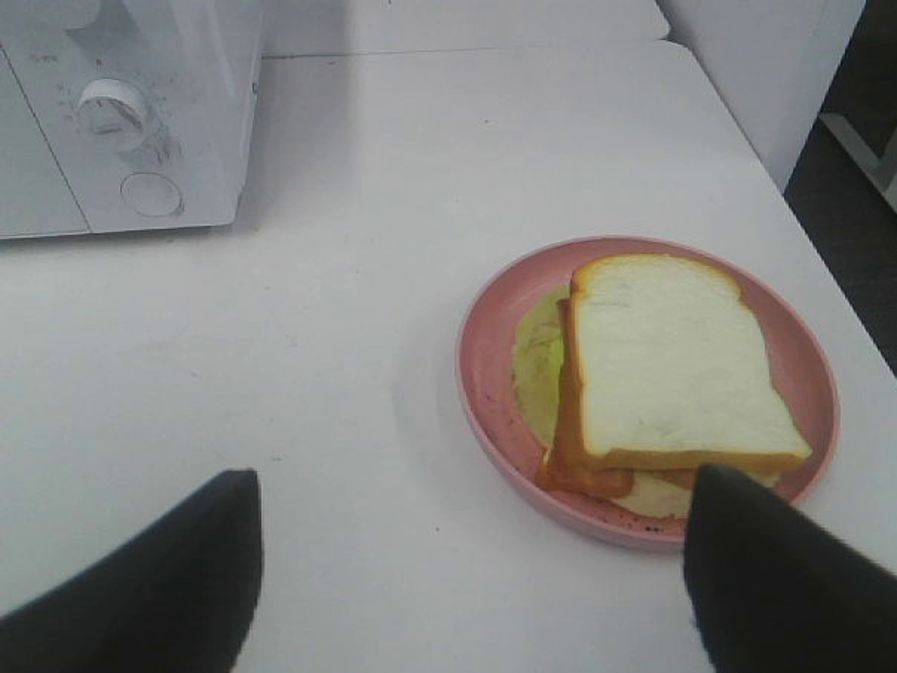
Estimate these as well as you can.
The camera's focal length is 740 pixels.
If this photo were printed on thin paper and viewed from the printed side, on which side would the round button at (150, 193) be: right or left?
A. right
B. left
B.
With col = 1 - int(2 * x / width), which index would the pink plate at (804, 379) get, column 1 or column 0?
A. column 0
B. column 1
A.
